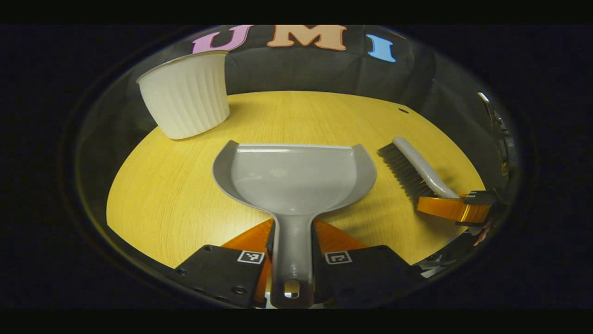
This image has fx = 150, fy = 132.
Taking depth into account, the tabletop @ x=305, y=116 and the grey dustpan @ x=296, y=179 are 7.9 inches apart.
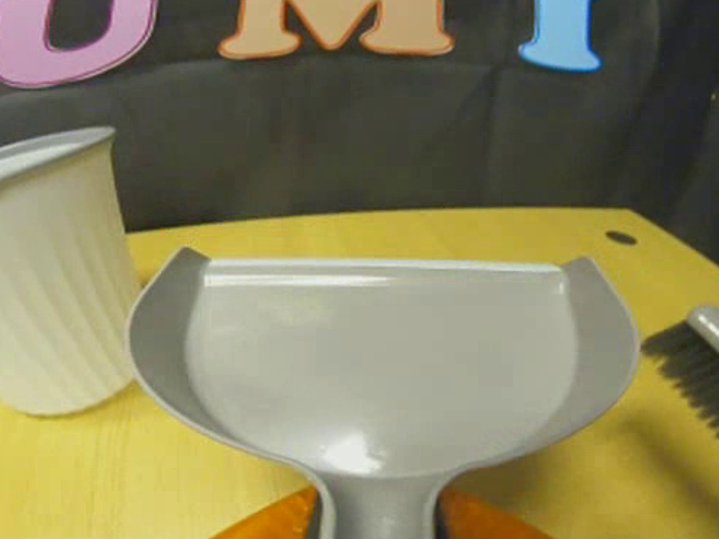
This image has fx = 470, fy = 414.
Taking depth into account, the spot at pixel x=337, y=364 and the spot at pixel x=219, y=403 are 2.0 inches apart.
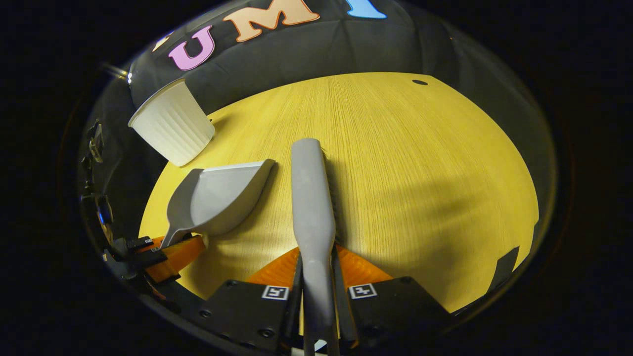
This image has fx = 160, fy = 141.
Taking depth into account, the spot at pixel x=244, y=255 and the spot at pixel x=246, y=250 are 0.3 inches apart.
